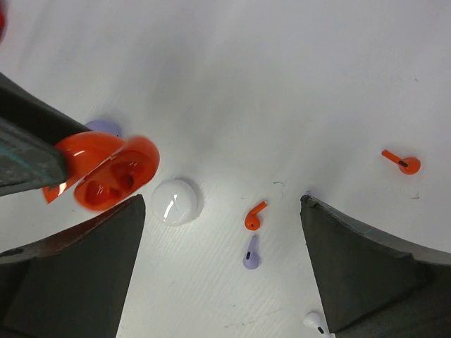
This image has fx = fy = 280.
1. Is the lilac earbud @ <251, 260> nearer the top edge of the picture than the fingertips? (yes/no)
no
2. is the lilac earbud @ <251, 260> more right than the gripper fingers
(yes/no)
yes
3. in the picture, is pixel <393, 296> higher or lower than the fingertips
lower
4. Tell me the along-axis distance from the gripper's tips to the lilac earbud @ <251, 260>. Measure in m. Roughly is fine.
0.02 metres
